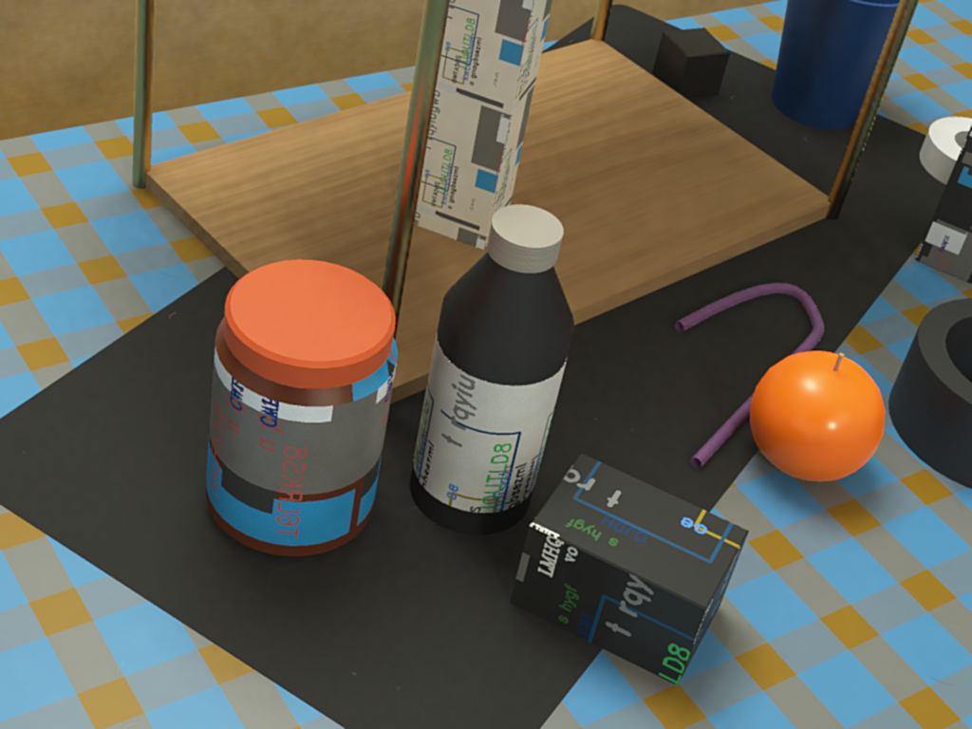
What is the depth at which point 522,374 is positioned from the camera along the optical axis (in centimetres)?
66.0

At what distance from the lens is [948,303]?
84.3 cm

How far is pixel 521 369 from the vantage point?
65.8cm

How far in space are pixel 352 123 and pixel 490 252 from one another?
0.332 m

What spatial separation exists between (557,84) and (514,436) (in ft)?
1.336

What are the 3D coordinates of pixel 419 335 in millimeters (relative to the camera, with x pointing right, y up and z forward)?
(-35, 15, 809)

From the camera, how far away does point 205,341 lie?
0.795 metres

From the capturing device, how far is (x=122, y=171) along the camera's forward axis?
2.938 ft

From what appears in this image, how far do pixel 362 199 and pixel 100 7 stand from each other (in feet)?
1.383

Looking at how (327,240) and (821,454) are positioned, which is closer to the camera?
(821,454)

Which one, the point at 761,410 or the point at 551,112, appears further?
the point at 551,112

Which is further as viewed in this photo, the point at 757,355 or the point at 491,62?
the point at 757,355

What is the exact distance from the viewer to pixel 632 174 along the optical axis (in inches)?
37.80

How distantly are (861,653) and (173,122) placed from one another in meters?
0.509

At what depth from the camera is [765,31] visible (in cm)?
116.0

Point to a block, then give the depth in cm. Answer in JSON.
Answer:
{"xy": [691, 62], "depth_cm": 104.4}

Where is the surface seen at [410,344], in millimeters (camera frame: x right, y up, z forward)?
(-39, 10, 802)

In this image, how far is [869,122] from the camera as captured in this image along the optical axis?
93.2 centimetres
